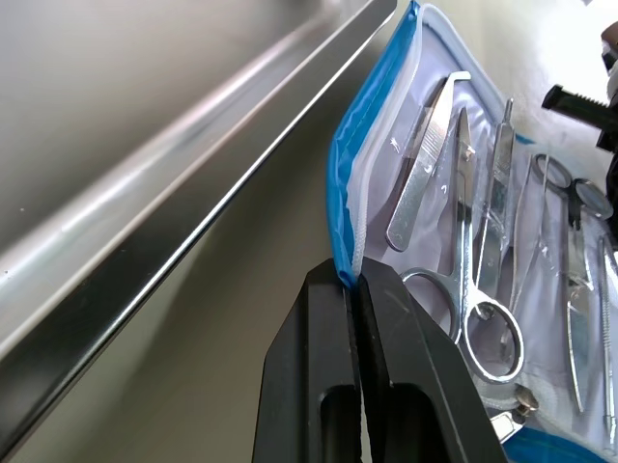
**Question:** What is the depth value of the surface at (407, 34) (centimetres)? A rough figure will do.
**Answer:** ~13 centimetres.

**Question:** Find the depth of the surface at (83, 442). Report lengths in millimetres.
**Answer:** ~74 millimetres.

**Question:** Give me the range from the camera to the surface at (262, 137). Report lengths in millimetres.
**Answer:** ~124 millimetres.

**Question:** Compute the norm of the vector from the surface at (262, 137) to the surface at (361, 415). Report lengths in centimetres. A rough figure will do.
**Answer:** ~9 centimetres.

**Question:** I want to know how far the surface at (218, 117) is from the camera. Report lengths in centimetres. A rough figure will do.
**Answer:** ~13 centimetres.

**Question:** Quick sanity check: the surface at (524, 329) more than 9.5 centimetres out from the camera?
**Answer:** Yep.

